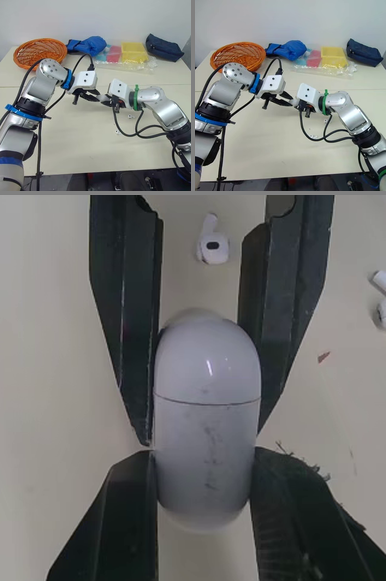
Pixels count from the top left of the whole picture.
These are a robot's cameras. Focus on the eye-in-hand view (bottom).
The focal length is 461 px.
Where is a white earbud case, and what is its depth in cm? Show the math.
Location: (207, 419)
Edge pixels: (201, 528), (210, 313)
Size in the image = sqrt((210 - 201)^2 + (528 - 313)^2) = 215 px
Real size: about 4.1 cm
Distance from the camera = focal length * real size / size in the image = 461 * 4.1 / 215 = 8.8 cm
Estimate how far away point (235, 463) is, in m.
0.085
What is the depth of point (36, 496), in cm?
22.0
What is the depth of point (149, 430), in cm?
10.4
